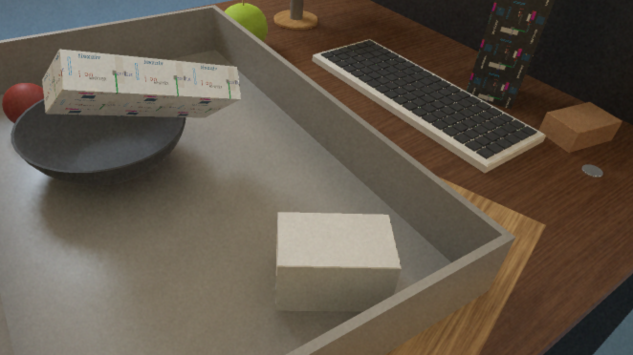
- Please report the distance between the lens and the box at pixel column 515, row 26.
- 676 millimeters
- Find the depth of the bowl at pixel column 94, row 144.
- 585 millimeters
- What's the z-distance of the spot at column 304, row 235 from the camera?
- 414 millimeters
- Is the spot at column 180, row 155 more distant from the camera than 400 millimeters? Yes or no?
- yes
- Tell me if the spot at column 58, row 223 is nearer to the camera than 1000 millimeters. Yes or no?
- yes
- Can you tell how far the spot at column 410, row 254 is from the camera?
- 490 millimeters
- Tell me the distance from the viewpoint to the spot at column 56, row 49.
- 675 millimeters
